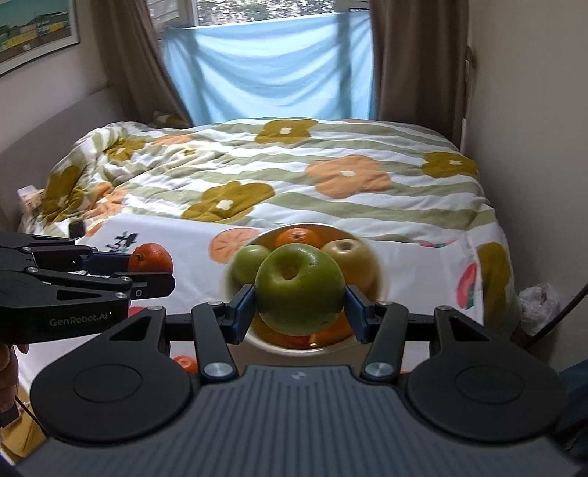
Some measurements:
**To focus on the green apple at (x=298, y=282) instead of the tangerine at (x=150, y=257), should a photographer set the lens nearer or farther?
A: farther
B: nearer**
B

**In a frame centered on the green apple with image x pointing right, is the x coordinate of the tangerine at (x=150, y=257) negative or positive?
A: positive
B: negative**
B

**In a mirrored copy of this image, which would be further right, the tangerine at (x=150, y=257) or the green apple?
A: the tangerine
B: the green apple**
A

